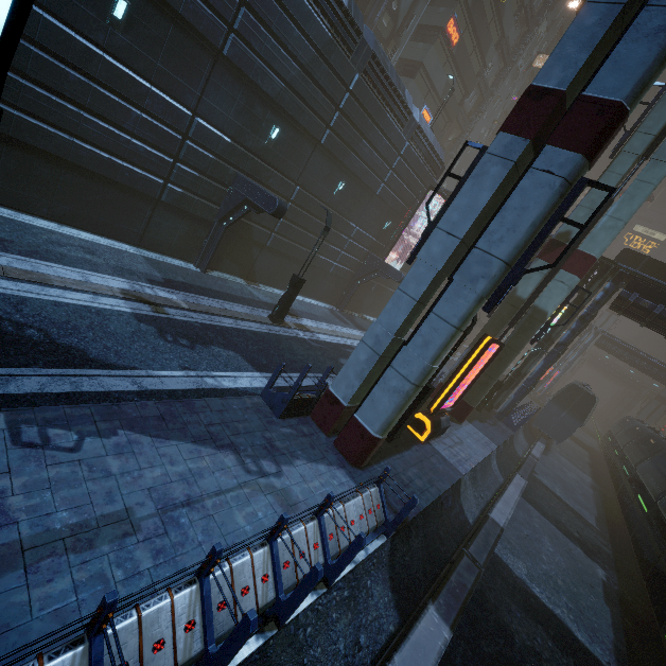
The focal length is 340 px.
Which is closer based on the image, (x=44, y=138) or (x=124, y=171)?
(x=44, y=138)

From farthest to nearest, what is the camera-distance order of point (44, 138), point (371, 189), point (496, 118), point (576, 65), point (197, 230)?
point (496, 118) → point (371, 189) → point (197, 230) → point (44, 138) → point (576, 65)

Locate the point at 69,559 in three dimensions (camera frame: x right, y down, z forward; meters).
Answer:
(-3.40, 2.92, 4.39)

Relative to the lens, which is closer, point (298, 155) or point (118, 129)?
point (118, 129)

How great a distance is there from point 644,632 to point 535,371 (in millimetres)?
13336

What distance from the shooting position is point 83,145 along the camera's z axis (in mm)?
11655

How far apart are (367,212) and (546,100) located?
16.0m

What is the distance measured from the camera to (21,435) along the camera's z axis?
5.39 m

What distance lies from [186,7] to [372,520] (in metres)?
16.5

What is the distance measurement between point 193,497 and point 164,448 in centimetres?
121

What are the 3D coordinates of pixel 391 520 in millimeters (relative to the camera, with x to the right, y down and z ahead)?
(1363, 4340, 7886)

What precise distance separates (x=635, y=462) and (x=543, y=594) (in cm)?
2430

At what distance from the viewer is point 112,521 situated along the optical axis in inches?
199

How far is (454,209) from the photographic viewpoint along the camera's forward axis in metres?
8.49

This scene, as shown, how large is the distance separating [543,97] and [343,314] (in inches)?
754

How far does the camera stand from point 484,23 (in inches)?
1268

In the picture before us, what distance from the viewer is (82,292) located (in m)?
9.71

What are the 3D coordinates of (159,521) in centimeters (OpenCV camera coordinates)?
(-276, 300, 542)

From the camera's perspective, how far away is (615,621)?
12.1m

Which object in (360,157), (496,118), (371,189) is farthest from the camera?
(496,118)

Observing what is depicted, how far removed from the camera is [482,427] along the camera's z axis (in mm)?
19975

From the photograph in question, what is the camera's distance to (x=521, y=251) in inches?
303

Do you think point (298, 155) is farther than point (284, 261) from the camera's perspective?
No
